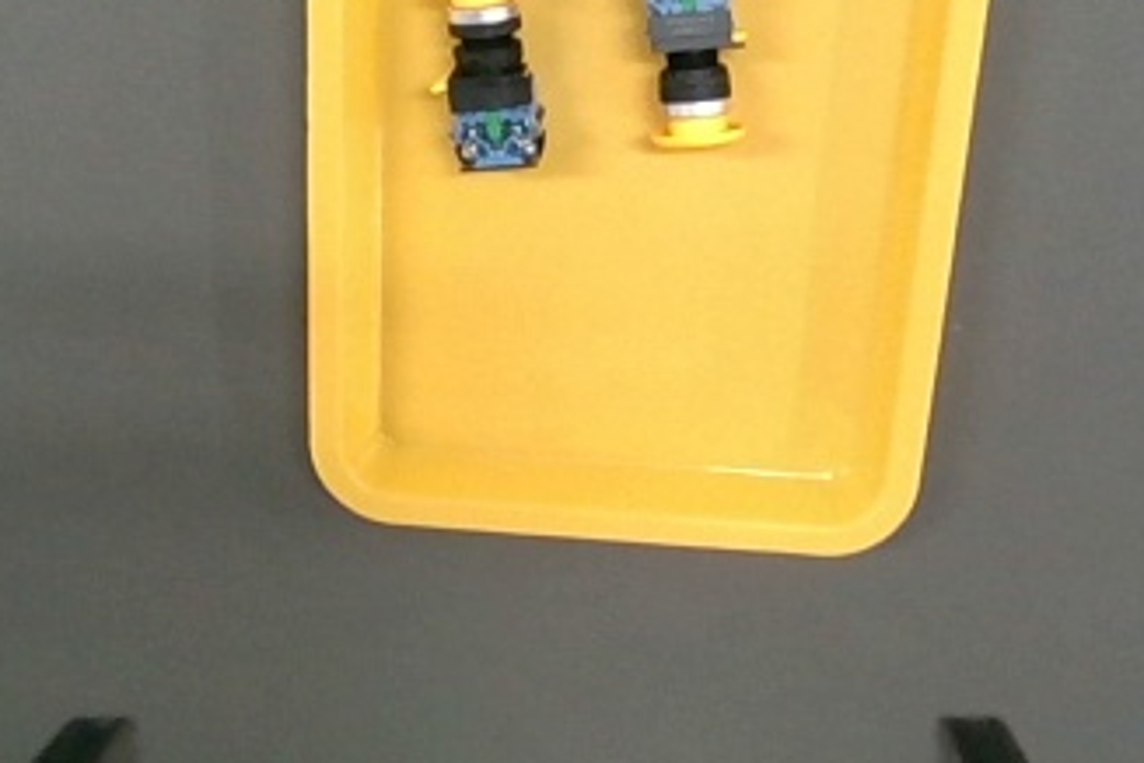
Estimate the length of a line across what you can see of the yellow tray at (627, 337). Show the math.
Physical size: about 26.6 cm
Edges: (308, 112), (964, 160)
Size in pixels = sqrt((964 - 308)^2 + (160 - 112)^2) = 658 px
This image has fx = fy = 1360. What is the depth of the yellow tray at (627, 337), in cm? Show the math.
Distance = focal length * physical size / size in pixels = 1360 * 26.6 / 658 = 55.0 cm
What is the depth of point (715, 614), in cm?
64.0
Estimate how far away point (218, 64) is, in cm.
57.2
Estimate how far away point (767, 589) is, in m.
0.635
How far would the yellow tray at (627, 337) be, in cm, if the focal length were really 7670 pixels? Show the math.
Distance = focal length * physical size / size in pixels = 7670 * 26.6 / 658 = 310.1 cm
